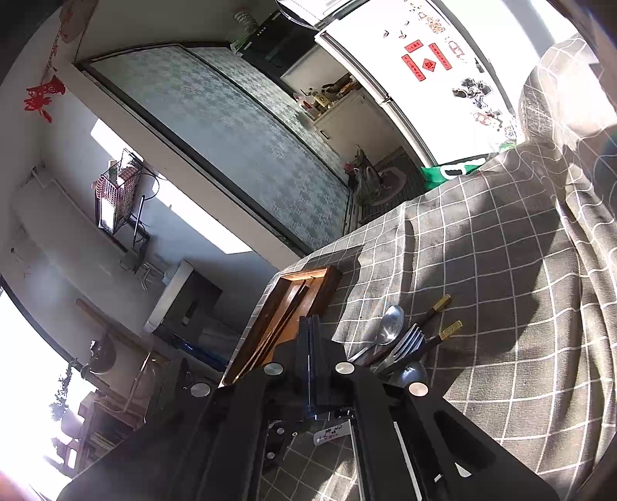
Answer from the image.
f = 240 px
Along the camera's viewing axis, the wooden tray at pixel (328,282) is 38.5 cm out.
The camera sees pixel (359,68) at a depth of 53.2 cm.
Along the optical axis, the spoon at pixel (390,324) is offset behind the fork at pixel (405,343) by 4.0 cm.
